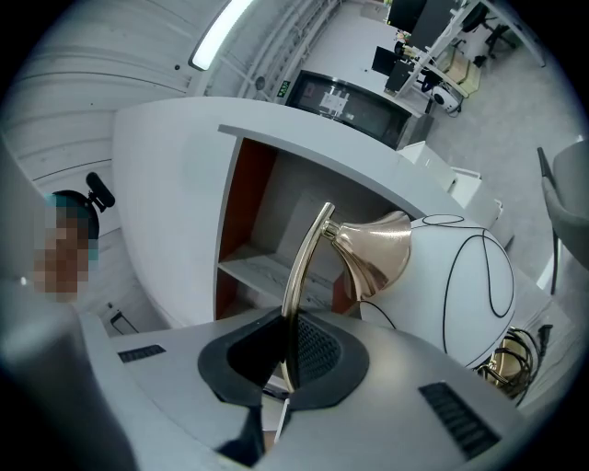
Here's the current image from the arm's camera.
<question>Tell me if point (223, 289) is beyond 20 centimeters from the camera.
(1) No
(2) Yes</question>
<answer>(2)</answer>
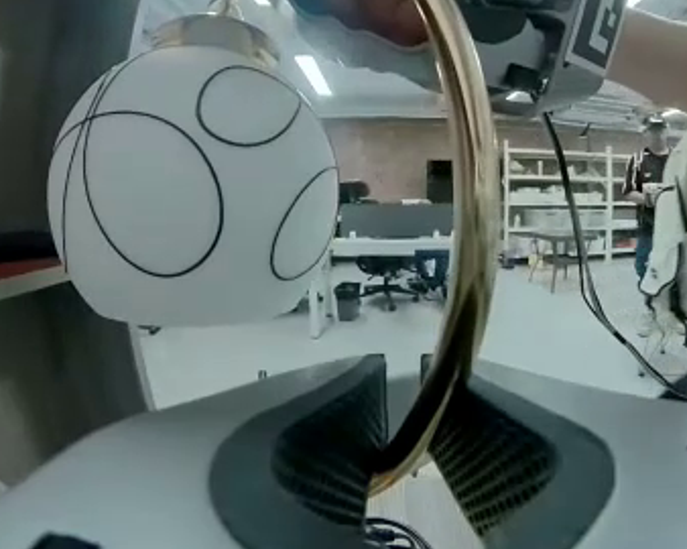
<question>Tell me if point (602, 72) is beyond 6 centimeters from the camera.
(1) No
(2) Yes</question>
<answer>(2)</answer>
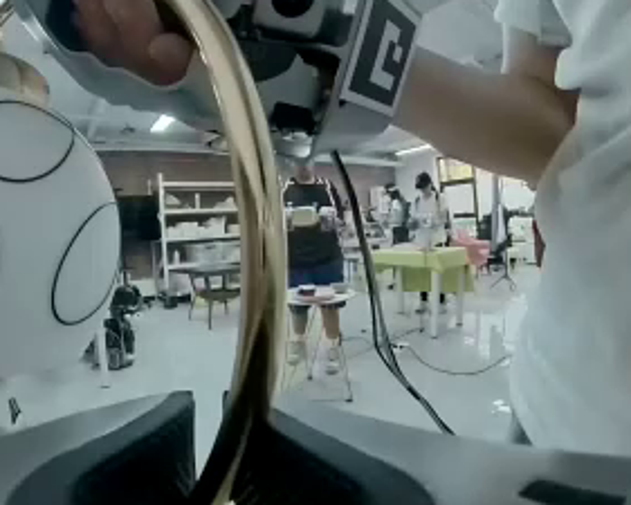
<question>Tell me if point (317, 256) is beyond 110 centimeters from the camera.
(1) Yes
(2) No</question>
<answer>(1)</answer>
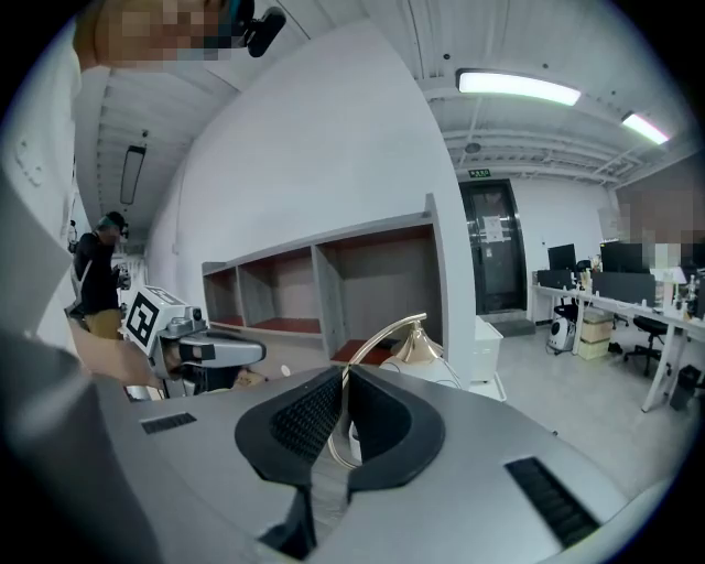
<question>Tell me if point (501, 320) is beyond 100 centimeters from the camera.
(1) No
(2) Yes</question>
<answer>(2)</answer>
